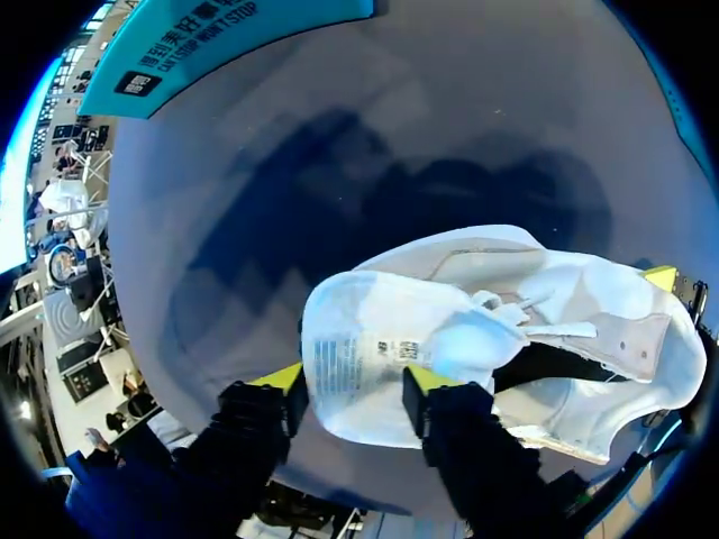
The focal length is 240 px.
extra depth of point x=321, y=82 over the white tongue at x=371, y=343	1.0 inches.
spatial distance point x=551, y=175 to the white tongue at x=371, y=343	6.2 inches.
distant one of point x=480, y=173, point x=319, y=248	Point x=319, y=248.
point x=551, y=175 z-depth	4.3 inches.
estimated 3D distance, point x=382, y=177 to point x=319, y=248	2.6 inches.
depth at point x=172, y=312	9.7 inches.
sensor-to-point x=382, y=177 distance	5.6 inches.
